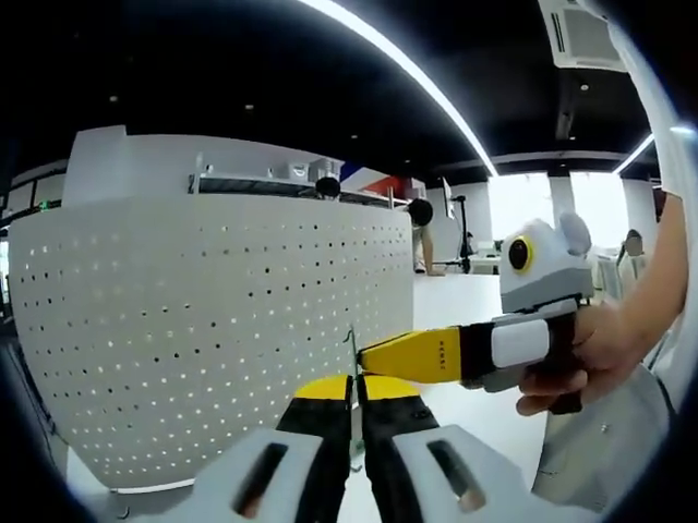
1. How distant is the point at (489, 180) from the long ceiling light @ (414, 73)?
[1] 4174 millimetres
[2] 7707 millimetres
[1] 4174 millimetres
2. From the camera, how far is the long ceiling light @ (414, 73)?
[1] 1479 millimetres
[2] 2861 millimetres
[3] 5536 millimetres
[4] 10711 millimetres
[1] 1479 millimetres
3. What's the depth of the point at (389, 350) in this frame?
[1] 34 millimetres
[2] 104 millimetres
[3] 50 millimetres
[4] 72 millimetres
[2] 104 millimetres
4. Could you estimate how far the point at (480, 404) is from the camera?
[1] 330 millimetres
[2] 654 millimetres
[1] 330 millimetres
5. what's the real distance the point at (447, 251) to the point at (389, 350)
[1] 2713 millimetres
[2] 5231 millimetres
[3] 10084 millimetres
[2] 5231 millimetres
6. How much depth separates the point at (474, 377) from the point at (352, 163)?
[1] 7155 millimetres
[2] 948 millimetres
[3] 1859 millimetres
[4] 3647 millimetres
[4] 3647 millimetres
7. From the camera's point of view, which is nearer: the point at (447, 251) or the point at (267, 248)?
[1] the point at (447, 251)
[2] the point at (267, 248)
[2] the point at (267, 248)
